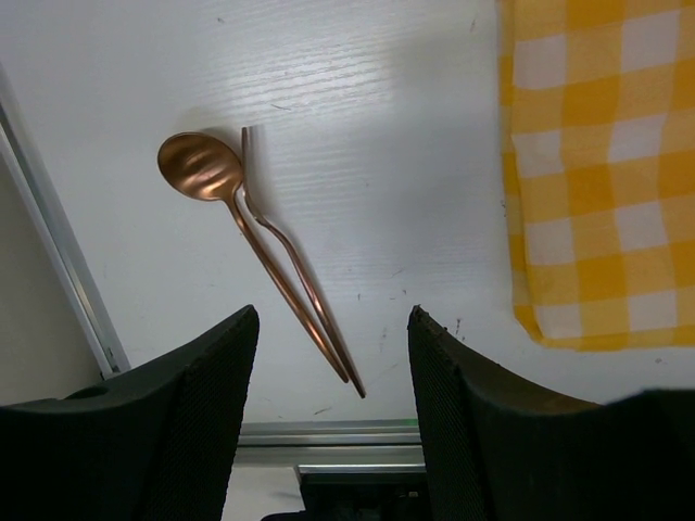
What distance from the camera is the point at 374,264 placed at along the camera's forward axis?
28.7 centimetres

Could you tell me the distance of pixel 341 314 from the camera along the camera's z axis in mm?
307

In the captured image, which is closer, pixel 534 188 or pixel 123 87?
pixel 534 188

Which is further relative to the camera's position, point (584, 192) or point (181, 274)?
point (181, 274)

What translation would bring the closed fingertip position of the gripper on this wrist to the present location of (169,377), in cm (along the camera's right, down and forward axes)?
(-2.9, 0.6, -6.5)

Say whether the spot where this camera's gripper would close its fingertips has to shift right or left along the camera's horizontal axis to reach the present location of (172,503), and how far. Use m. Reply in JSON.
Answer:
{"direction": "left", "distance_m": 0.027}

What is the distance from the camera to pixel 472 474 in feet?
0.23

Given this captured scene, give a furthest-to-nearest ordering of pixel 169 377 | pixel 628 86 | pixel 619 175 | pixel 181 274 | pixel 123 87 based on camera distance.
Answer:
pixel 181 274
pixel 123 87
pixel 619 175
pixel 628 86
pixel 169 377

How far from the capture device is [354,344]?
0.32 m

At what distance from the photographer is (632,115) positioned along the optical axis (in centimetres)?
22.0

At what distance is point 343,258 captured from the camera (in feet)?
0.95

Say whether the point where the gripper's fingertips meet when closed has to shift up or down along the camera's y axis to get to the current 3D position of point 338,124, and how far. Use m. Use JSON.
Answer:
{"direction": "up", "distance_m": 0.100}

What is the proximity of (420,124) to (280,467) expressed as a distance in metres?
0.30

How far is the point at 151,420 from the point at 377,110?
0.712ft

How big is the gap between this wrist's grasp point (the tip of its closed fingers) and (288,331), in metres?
0.18

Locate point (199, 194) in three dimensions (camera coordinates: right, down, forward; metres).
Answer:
(-0.094, -0.044, 0.269)

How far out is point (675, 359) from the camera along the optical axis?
0.937 ft

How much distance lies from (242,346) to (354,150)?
0.540 feet

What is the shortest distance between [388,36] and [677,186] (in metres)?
0.18

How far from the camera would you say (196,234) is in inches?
11.69

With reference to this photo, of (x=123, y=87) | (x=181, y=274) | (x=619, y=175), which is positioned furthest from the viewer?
(x=181, y=274)

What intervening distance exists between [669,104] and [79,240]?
14.98 inches

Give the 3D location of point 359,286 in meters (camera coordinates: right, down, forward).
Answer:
(0.009, 0.015, 0.296)

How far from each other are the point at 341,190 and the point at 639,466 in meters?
0.24

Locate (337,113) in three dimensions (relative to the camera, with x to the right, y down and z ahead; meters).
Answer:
(-0.006, -0.089, 0.251)

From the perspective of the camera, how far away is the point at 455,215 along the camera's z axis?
0.27 metres

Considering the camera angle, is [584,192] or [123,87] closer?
[584,192]
